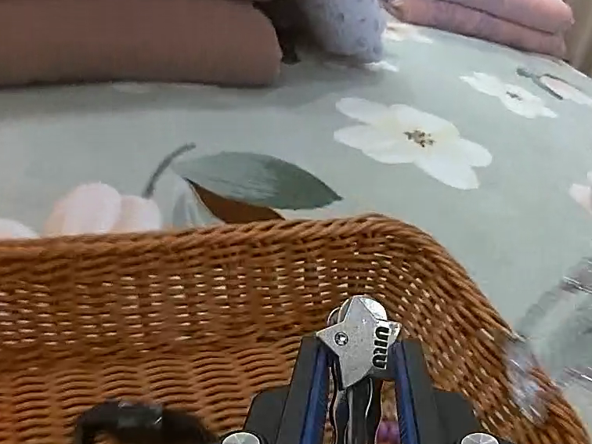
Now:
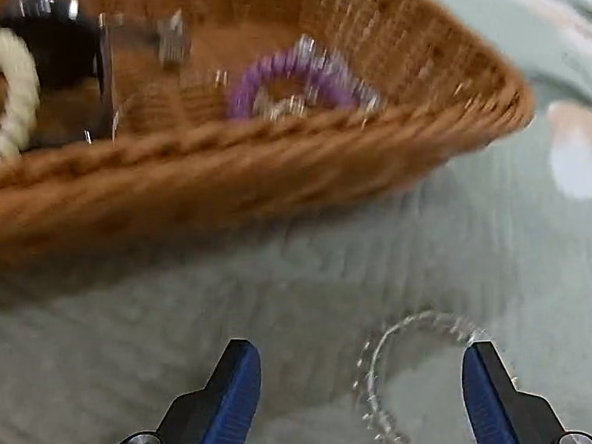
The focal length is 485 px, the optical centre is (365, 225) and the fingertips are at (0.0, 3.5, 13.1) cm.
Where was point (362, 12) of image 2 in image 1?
[441, 325]
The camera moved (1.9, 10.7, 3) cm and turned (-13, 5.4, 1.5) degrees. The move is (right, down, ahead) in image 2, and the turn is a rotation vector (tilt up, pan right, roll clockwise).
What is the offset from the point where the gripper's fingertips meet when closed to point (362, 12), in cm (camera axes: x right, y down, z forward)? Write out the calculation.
Same point in image 1: (441, 325)
Lens distortion: too large to triangulate
Depth ≈ 23.4 cm
Right of the camera ≈ -0.2 cm
Down from the camera ≈ -11.1 cm
Offset = (right, down, depth) - fingertips = (-0.2, -11.1, 23.4) - (0.0, 3.5, 13.1) = (-0.2, -14.6, 10.3) cm
Between the fingers? no
